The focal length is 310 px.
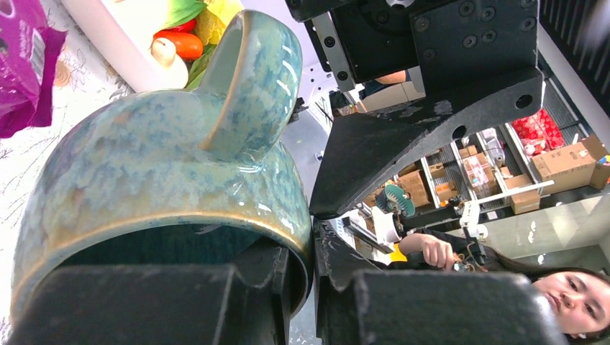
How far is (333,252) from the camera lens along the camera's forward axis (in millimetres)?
89

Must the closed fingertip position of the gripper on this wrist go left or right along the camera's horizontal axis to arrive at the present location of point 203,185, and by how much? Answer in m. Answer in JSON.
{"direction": "left", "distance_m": 0.027}

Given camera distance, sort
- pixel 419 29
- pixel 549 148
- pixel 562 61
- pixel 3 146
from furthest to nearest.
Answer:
1. pixel 562 61
2. pixel 549 148
3. pixel 3 146
4. pixel 419 29

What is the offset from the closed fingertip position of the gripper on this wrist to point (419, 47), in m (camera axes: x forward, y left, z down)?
(0.000, -0.057, -0.081)

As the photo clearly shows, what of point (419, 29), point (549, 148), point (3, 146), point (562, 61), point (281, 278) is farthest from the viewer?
point (562, 61)

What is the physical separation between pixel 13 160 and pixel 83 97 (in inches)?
4.40

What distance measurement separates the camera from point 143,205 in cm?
8.0

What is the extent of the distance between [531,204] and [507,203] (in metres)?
0.25

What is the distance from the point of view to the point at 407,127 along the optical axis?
14.3 centimetres

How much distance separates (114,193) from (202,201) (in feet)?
0.08

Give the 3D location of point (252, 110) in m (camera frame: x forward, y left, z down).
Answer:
(0.086, 0.015, -0.018)

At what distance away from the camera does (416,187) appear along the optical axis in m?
3.77

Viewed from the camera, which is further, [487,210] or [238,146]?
[487,210]

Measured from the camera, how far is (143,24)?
409 millimetres

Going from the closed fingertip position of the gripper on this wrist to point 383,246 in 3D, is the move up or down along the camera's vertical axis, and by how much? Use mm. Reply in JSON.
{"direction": "down", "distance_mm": 247}

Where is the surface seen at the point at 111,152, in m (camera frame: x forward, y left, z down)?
(0.088, 0.056, -0.007)

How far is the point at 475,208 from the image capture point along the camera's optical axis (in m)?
1.09

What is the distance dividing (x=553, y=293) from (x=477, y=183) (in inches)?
117.21

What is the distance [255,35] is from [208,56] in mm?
526

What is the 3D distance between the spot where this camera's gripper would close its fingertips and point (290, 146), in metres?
0.67

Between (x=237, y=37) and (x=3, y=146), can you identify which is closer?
(x=237, y=37)

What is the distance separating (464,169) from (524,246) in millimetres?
1198

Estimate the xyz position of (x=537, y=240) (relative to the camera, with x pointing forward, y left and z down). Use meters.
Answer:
(3.617, -2.734, 0.764)

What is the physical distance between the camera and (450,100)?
5.84 inches

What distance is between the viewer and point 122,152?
0.09 m

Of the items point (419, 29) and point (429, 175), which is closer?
point (419, 29)

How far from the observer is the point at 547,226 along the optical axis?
11.624ft
